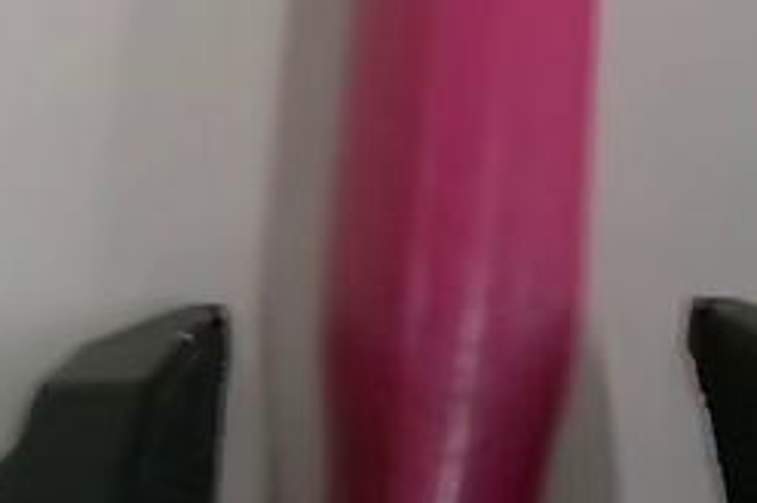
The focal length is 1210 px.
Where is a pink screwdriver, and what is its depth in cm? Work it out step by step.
Position in the image: (467, 136)
Edges: (324, 341), (572, 360)
Apparent size = √((572 - 324)² + (360 - 341)²) = 249 px
Actual size ≈ 2.0 cm
Depth = focal length × actual size / apparent size = 1210 × 2.0 / 249 = 9.7 cm
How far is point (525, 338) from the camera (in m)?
0.096
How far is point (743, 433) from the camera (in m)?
0.089
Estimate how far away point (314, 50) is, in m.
0.117
